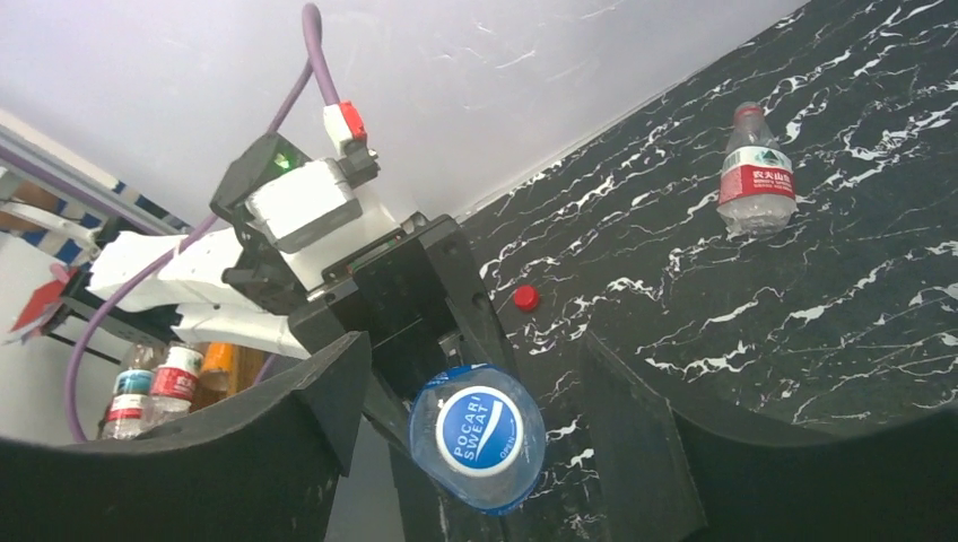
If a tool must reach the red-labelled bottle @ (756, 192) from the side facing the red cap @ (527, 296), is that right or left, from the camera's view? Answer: left
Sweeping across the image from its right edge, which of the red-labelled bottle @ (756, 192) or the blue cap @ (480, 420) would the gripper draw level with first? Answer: the red-labelled bottle
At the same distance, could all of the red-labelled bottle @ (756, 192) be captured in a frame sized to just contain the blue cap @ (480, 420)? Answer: no
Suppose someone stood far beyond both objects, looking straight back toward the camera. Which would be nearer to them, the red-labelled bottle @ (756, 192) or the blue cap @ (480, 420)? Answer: the red-labelled bottle
